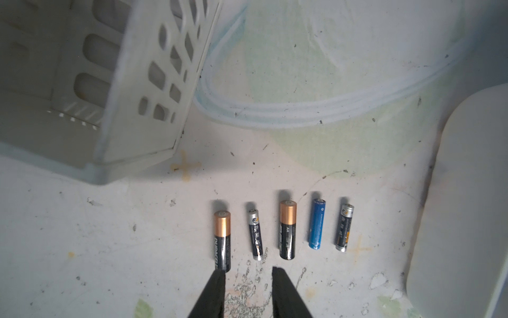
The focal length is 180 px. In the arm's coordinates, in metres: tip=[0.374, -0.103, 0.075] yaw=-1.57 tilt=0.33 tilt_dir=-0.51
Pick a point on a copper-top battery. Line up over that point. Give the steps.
Copper-top battery: pixel (221, 215)
Where the gripper would land: (238, 214)
Offset right in the image: about -0.015 m
Offset up in the image: about 0.005 m
Image right, in the arm's axes = (cos(yaw), sin(yaw)) = (cos(-1.57), sin(-1.57)) = (0.001, -1.000)
Image up, in the arm's axes = (-sin(yaw), cos(yaw)) = (1.000, 0.001)
Move = offset right * image right + offset up * image up = -0.015 * (0.001, -1.000) + 0.005 * (1.000, 0.001) = (0.005, 0.015) m
Goal = tip + move = (0.374, -0.103) + (0.005, 0.015) = (0.379, -0.088) m
Distance to move = sqrt(0.005^2 + 0.015^2) = 0.016 m
Lined up before moving (within 0.02 m)? 0.016 < 0.02, so yes
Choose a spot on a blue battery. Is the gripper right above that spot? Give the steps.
Blue battery: pixel (318, 203)
Where the gripper would land: (238, 214)
Offset right in the image: about 0.069 m
Offset up in the image: about 0.009 m
Image right, in the arm's axes = (cos(yaw), sin(yaw)) = (cos(-1.57), sin(-1.57)) = (0.001, -1.000)
Image up, in the arm's axes = (-sin(yaw), cos(yaw)) = (1.000, 0.001)
Move = offset right * image right + offset up * image up = 0.069 * (0.001, -1.000) + 0.009 * (1.000, 0.001) = (0.009, -0.069) m
Goal = tip + move = (0.374, -0.103) + (0.009, -0.069) = (0.383, -0.172) m
Distance to move = sqrt(0.009^2 + (-0.069)^2) = 0.070 m
Lined up (within 0.02 m)? 0.070 >= 0.02, so no
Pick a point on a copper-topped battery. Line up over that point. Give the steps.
Copper-topped battery: pixel (288, 206)
Where the gripper would land: (238, 214)
Offset right in the image: about 0.041 m
Offset up in the image: about 0.010 m
Image right, in the arm's axes = (cos(yaw), sin(yaw)) = (cos(-1.57), sin(-1.57)) = (0.001, -1.000)
Image up, in the arm's axes = (-sin(yaw), cos(yaw)) = (1.000, 0.001)
Move = offset right * image right + offset up * image up = 0.041 * (0.001, -1.000) + 0.010 * (1.000, 0.001) = (0.010, -0.041) m
Goal = tip + move = (0.374, -0.103) + (0.010, -0.041) = (0.384, -0.144) m
Distance to move = sqrt(0.010^2 + (-0.041)^2) = 0.042 m
Lined up before moving (within 0.02 m)? 0.042 >= 0.02, so no
